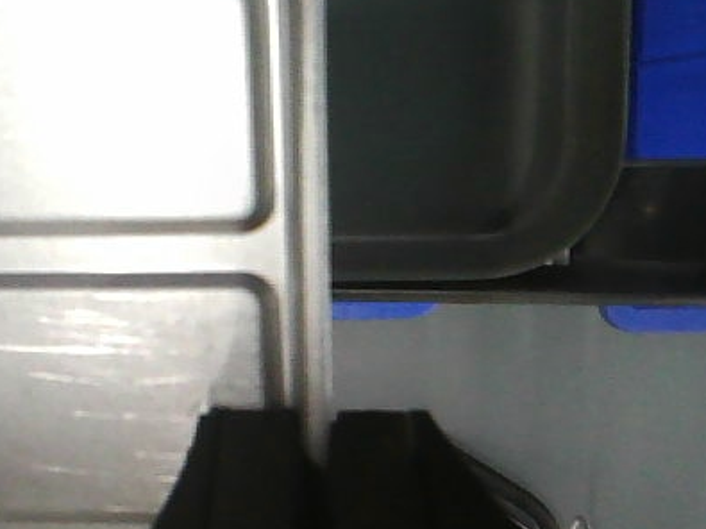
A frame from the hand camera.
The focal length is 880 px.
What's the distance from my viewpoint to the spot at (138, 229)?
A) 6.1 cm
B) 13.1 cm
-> B)
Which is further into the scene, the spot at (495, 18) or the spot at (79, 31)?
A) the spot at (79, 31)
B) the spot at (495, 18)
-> B)
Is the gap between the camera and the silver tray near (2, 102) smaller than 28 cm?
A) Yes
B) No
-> A)
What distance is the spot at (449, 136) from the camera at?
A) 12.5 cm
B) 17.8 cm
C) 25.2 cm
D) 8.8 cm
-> C)
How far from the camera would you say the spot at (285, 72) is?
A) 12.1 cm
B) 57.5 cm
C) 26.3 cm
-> A)
